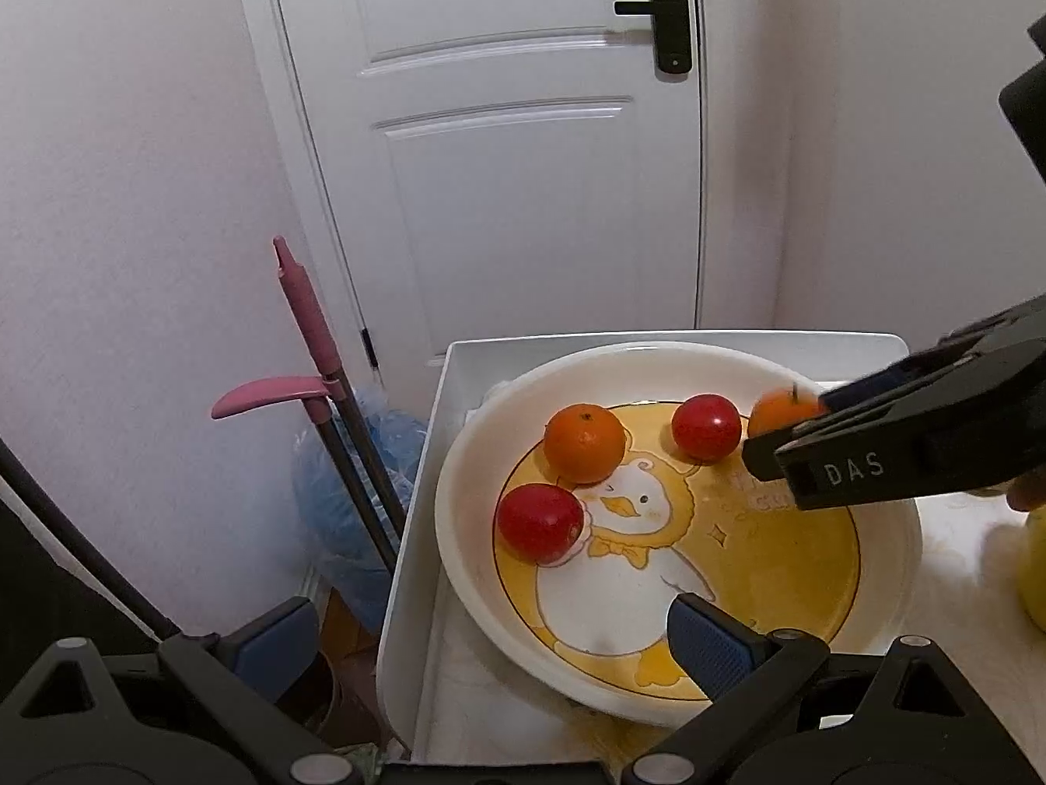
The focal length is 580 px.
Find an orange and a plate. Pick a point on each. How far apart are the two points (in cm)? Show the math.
Orange: at (585, 439), depth ≈ 24.5 cm
Plate: at (727, 537), depth ≈ 23.2 cm
Difference across the image ≈ 7.3 cm
Depth difference = 24.5 - 23.2 = 1.3 cm
Straight-line distance = √(difference across the image² + depth difference²) = √(7.3² + 1.3²) = 7.4 cm
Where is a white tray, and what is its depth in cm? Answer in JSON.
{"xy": [455, 699], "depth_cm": 19.5}
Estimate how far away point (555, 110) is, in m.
0.910
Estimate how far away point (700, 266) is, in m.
1.114
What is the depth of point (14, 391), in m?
0.424
